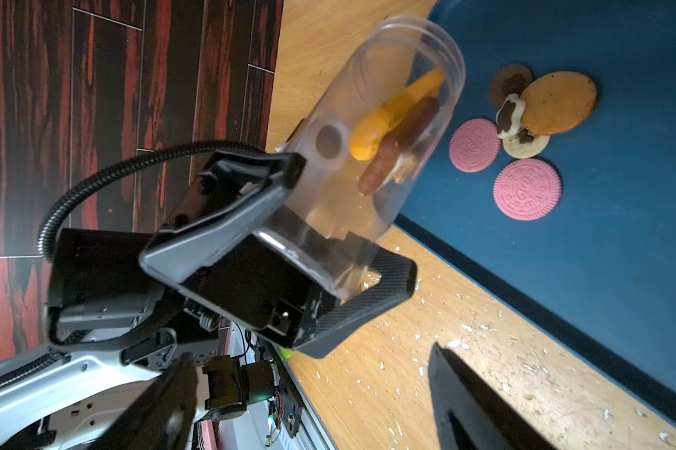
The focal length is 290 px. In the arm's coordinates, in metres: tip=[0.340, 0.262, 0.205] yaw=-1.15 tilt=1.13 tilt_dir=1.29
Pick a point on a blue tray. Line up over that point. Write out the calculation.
Blue tray: at (625, 193)
Spot straight below the gripper: (556, 310)
Gap right in the image ≈ 0.040 m
Gap up in the image ≈ 0.068 m
Image right, in the arm's axes = (cos(yaw), sin(yaw)) = (cos(-1.15), sin(-1.15)) = (0.408, -0.913)
Image up, in the arm's axes = (-sin(yaw), cos(yaw)) = (0.913, 0.408)
Move = gap right · image right + gap up · image up = 0.040 · (0.408, -0.913) + 0.068 · (0.913, 0.408) = (0.078, -0.009) m
New position = tip + move = (0.340, 0.262) + (0.078, -0.009) = (0.418, 0.253) m
Distance to move = √(0.078² + (-0.009)²) = 0.079 m
Already lined up (within 0.02 m)? 0.079 ≥ 0.02, so no
